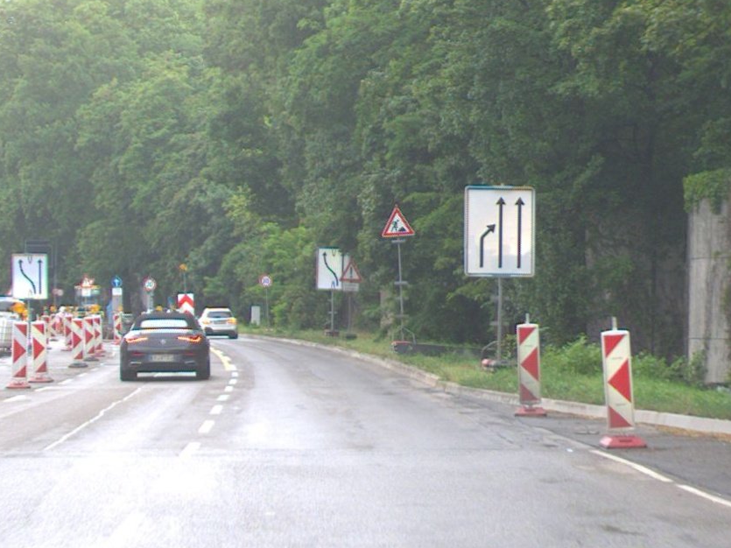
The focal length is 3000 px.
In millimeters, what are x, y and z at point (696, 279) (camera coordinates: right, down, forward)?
(7613, 125, 68829)

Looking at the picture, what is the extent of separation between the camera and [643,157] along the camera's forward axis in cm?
7037

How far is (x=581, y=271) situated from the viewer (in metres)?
61.5

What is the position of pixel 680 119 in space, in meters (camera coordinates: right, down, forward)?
(7.01, -3.42, 66.57)

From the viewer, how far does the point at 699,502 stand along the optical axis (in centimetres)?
2385

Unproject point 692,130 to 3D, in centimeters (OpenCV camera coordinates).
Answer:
(791, -346, 7260)

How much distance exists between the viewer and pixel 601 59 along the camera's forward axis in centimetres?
6256

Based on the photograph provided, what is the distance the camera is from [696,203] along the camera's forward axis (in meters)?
67.3

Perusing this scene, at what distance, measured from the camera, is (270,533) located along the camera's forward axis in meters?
20.1

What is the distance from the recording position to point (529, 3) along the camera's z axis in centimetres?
6379

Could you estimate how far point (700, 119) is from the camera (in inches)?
2733

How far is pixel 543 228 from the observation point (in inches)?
2137
